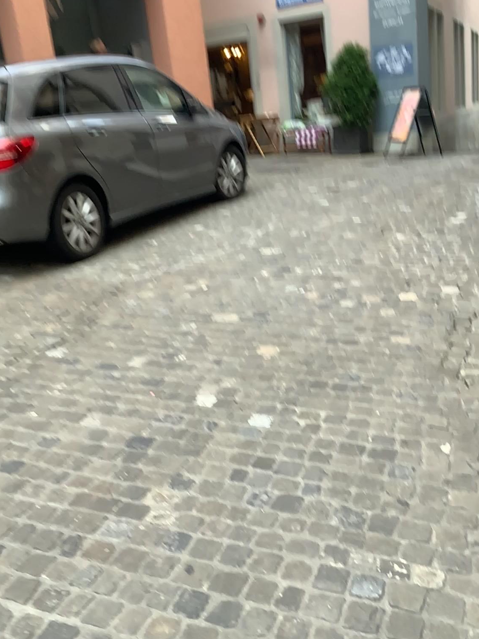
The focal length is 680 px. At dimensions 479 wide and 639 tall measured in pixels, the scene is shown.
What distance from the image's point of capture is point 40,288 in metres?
5.00

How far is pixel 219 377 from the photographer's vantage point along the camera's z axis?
10.6 ft

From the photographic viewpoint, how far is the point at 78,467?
2.57 meters

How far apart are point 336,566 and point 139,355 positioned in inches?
73.4

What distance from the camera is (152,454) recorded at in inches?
103

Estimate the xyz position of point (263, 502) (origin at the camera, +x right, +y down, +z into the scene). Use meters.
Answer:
(0.08, 0.62, 2.28)

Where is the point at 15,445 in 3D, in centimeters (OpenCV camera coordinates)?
(-91, 51, 276)

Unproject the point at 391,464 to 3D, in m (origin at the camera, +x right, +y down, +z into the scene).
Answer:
(0.56, 0.53, 2.45)

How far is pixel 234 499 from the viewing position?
2313 millimetres

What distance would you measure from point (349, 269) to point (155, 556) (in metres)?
3.13

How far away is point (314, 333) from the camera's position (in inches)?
145

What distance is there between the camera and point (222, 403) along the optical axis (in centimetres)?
298

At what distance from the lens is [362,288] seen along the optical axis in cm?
439

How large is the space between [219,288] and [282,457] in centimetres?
222

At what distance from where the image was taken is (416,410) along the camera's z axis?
111 inches

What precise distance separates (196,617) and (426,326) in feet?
7.60

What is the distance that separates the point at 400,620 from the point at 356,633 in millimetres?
128
